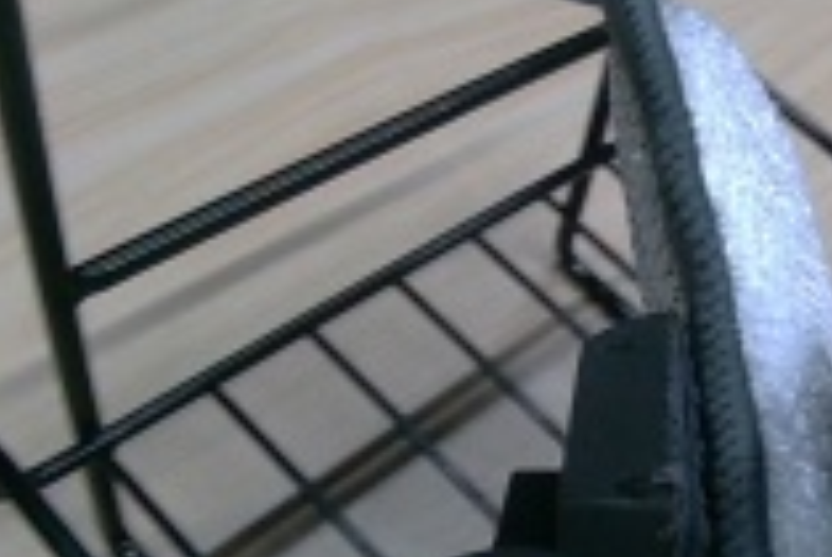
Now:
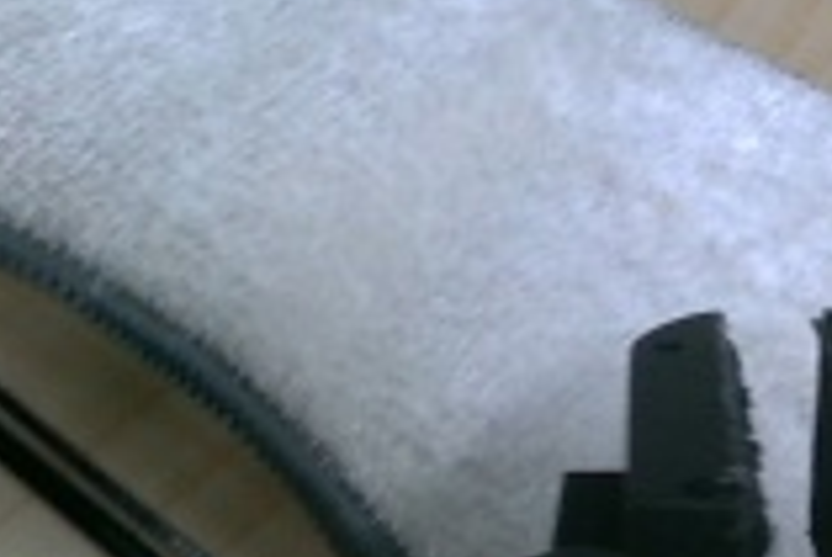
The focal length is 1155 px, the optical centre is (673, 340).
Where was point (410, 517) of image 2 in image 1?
out of view
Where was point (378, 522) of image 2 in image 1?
out of view
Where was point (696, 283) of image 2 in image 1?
out of view
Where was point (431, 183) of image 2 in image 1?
out of view
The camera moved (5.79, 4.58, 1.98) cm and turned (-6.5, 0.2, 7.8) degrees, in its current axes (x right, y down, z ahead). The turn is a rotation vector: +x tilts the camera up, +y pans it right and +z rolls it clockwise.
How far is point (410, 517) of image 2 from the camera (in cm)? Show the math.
Same point in image 1: out of view, so can't triangulate
Depth by eye ≈ 11.6 cm
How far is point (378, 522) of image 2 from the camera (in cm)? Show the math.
Same point in image 1: out of view, so can't triangulate
Depth by eye ≈ 11.7 cm
